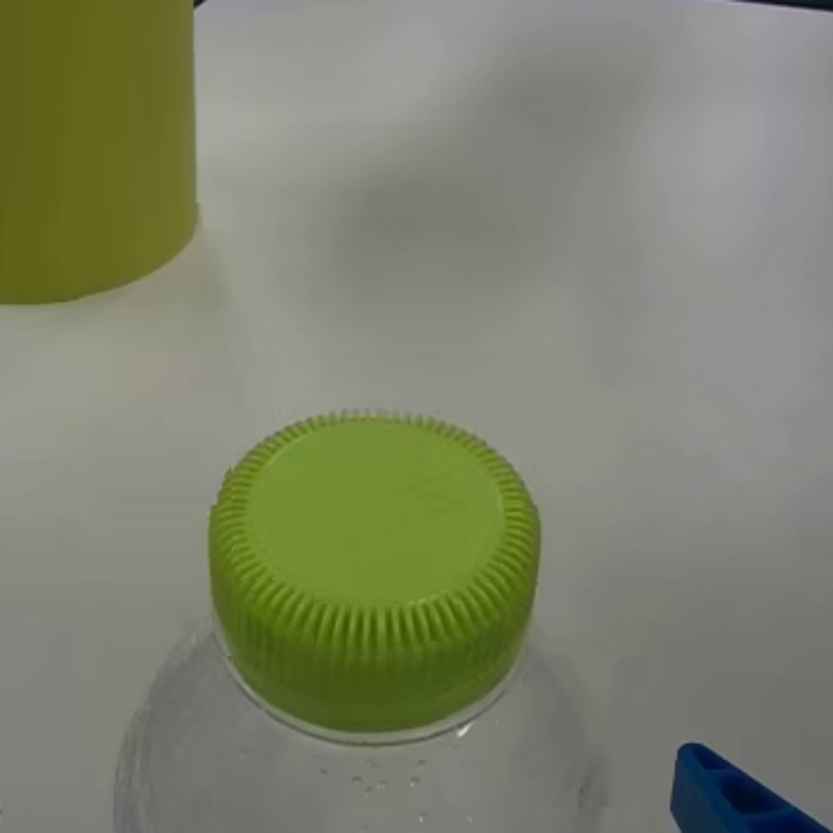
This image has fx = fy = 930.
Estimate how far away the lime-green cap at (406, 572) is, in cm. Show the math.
Physical size: about 2.9 cm
Opposite edges: (211, 572), (536, 572)
Apparent size = 536 - 211 = 325 px
Depth = focal length * physical size / apparent size = 930 * 2.9 / 325 = 8.3 cm
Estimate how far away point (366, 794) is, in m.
0.09
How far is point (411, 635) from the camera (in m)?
0.08
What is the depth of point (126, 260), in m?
0.47
